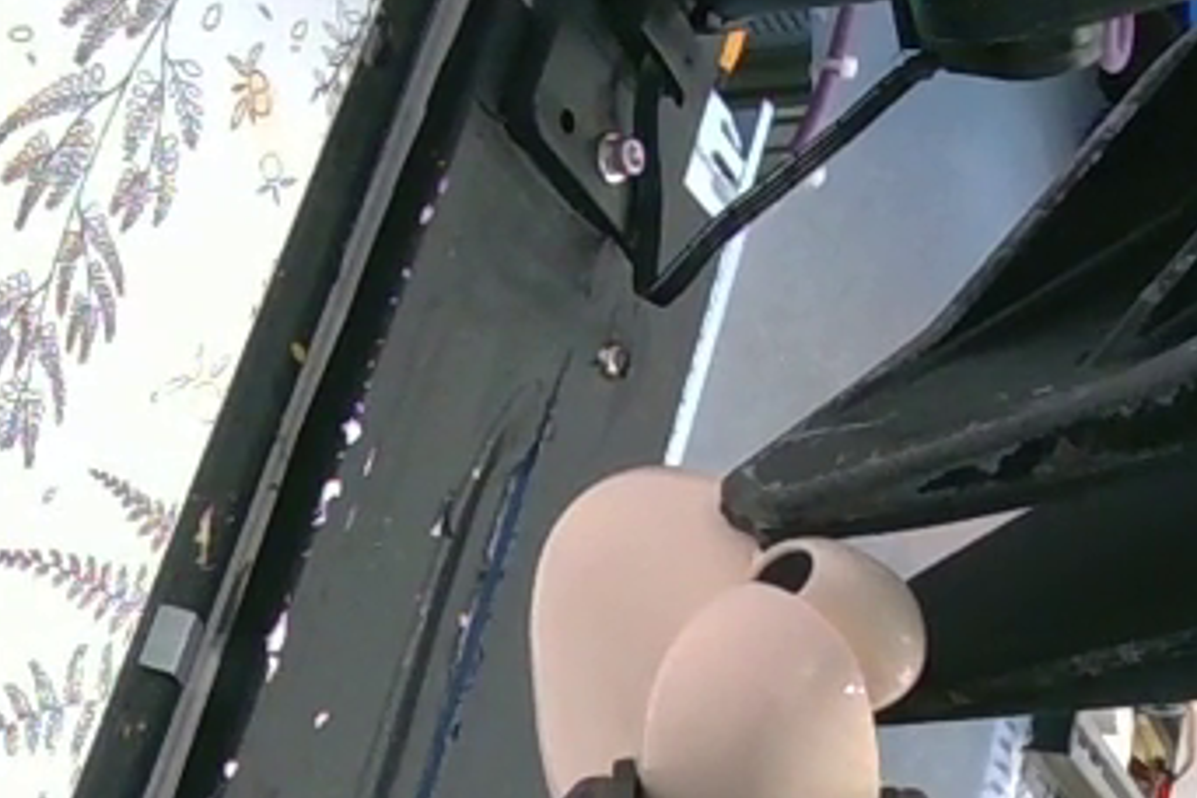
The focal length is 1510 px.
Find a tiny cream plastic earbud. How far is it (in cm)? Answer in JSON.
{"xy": [820, 572], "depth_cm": 14.2}
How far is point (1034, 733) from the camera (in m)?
0.79
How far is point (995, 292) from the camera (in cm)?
15.3
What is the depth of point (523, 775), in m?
0.40
